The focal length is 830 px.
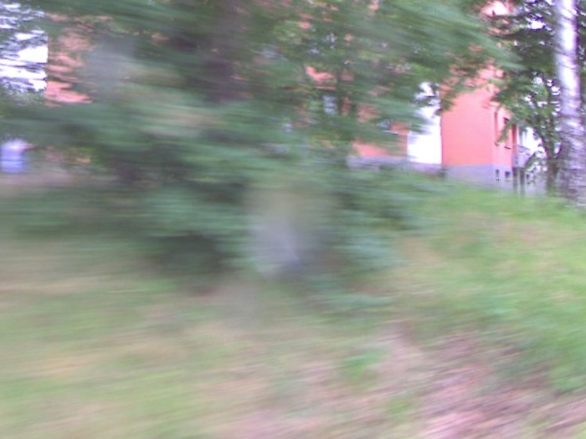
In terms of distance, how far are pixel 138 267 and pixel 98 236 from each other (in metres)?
0.57

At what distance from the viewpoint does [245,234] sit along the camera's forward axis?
19.7ft

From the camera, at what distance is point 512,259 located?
9.48m

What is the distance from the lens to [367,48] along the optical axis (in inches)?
290

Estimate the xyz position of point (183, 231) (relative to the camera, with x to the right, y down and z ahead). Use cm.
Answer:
(-81, 8, 608)

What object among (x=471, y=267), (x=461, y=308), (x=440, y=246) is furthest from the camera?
(x=440, y=246)

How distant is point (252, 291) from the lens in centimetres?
660

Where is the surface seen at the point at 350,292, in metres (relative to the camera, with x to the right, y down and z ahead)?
(0.46, 0.59, 7.19)

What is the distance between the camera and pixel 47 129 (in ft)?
19.3

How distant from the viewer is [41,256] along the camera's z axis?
239 inches

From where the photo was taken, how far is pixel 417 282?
299 inches

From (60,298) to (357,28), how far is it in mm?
2993

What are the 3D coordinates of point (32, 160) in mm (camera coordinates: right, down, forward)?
(-2252, -487, 6936)

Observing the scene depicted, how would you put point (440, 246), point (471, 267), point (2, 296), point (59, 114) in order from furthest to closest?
point (440, 246), point (471, 267), point (59, 114), point (2, 296)

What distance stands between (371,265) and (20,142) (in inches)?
115

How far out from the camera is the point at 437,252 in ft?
29.9

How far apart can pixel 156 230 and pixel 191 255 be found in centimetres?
62

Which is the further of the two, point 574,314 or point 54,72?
point 54,72

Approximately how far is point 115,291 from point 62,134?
1164mm

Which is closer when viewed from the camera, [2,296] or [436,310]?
[2,296]

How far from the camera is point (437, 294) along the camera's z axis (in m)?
7.48

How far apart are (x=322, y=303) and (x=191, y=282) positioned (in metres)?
1.08

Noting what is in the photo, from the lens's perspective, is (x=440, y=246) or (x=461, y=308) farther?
(x=440, y=246)
